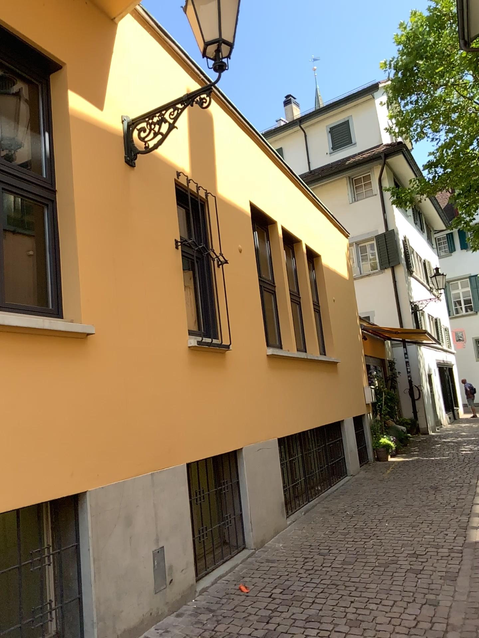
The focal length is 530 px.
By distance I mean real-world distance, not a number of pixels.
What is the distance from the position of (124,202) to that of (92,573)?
2.76 m

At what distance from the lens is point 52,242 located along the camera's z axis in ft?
12.5

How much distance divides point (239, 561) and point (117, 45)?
4.77m

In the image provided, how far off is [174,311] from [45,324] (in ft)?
5.30

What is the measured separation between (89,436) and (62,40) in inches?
115

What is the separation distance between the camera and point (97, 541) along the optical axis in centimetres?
349

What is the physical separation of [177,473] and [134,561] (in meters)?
0.78

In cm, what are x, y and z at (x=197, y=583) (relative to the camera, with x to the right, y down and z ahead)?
(-36, 219, 437)

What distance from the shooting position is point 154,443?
4184 mm

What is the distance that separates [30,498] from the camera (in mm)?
3051

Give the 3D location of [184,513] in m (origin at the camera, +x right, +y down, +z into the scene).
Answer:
(-0.46, 1.62, 4.37)

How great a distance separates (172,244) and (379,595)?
132 inches

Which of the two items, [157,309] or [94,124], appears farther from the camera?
[157,309]

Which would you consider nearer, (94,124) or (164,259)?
(94,124)

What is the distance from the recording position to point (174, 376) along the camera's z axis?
461cm

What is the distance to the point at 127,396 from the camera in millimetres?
3959

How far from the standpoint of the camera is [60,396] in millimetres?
3354

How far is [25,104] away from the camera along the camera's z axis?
400cm

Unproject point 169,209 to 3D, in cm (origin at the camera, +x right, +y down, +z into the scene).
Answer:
(-66, -100, 495)

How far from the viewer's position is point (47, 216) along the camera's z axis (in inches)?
151
